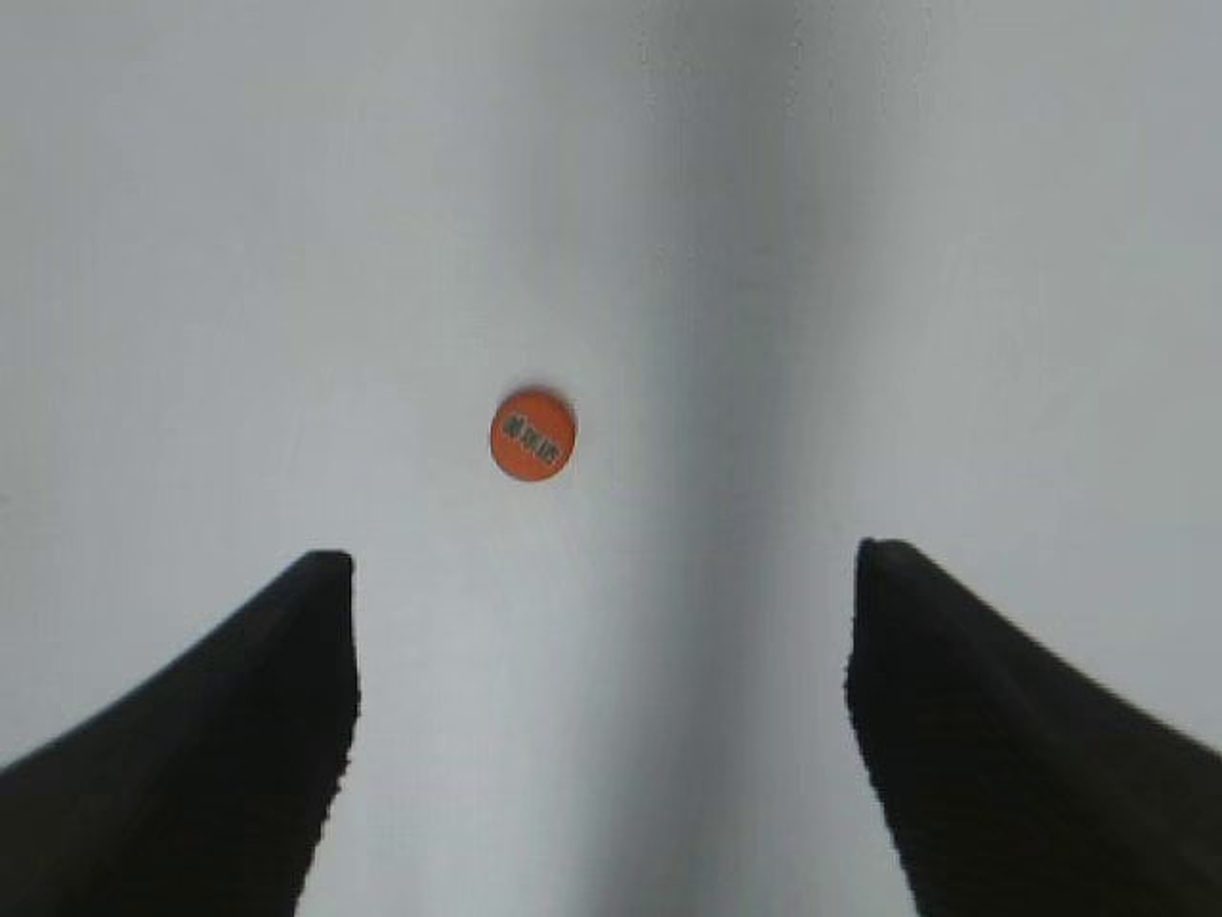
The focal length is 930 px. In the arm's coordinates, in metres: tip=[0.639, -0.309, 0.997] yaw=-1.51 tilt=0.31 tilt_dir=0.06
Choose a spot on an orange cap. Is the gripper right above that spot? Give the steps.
Orange cap: pixel (531, 425)
Where the gripper would land: (594, 424)
Gap right in the picture ~ -0.021 m
Gap up in the picture ~ 0.001 m
Picture right, in the arm's axes = (cos(yaw), sin(yaw)) = (cos(-1.51), sin(-1.51)) = (0.061, -0.998)
Picture up, in the arm's axes = (-sin(yaw), cos(yaw)) = (0.998, 0.061)
Move = gap right * picture right + gap up * picture up = -0.021 * (0.061, -0.998) + 0.001 * (0.998, 0.061) = (0.000, 0.021) m
Goal = tip + move = (0.639, -0.309) + (0.000, 0.021) = (0.639, -0.288) m
Distance to move = sqrt(0.000**2 + 0.021**2) = 0.021 m
Lined up (within 0.02 m)? 0.021 >= 0.02, so no
